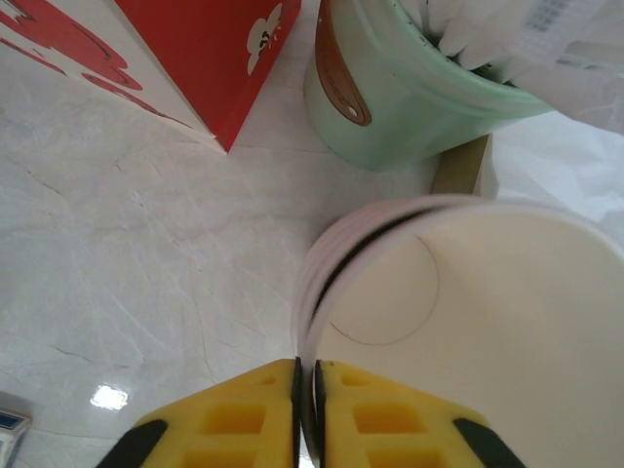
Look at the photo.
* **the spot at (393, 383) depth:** 3.0 inches.
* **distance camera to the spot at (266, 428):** 2.5 inches.
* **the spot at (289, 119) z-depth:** 10.0 inches.
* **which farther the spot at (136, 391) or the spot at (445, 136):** The spot at (136, 391).
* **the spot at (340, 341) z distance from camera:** 6.3 inches.
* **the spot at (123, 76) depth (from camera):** 5.2 inches.
